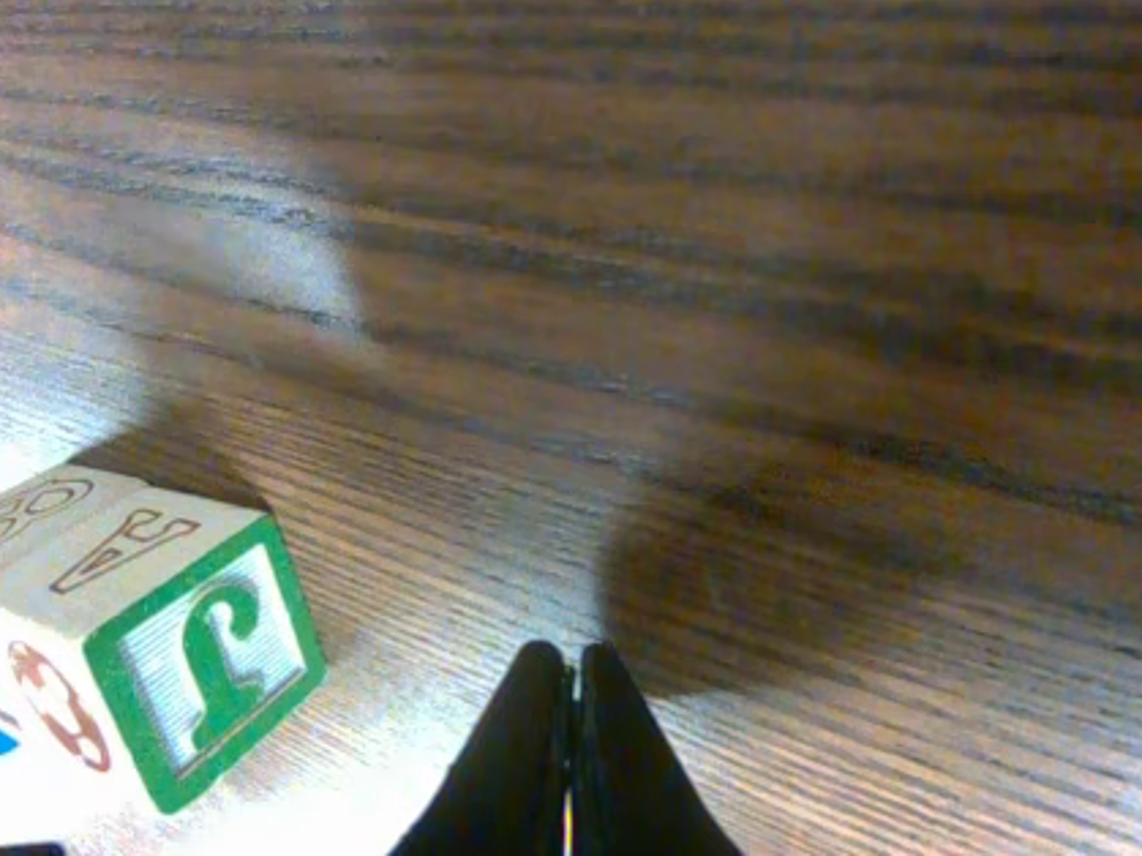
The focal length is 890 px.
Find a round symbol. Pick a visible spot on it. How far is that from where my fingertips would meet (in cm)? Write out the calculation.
Where the fingertips would meet: at (562, 686), depth ≈ 9.5 cm
Round symbol: at (42, 682), depth ≈ 11.5 cm
Forward = object depth − fingertip depth = 11.5 − 9.5 = 2.0 cm
Right of the fingertips ≈ -6.9 cm
Down from the fingertips ≈ 0.7 cm
Total distance = √(forward² + right² + down²) = √(2.0² + (-6.9)² + 0.7²) = 7.2 cm
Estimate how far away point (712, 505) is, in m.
0.08
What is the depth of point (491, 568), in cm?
10.4
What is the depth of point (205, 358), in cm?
12.0
